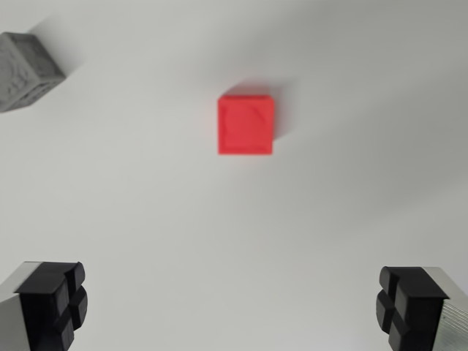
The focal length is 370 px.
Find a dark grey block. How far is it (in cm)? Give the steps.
Pixel: (30, 73)
Edges: (32, 35), (32, 103)
Size in pixels = 103 - 35 = 68 px
Real size ~ 6.7 cm
Depth = focal length * real size / size in pixels = 370 * 6.7 / 68 = 36.5 cm
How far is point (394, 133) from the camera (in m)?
0.40
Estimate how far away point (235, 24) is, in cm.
37.4
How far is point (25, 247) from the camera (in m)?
0.45
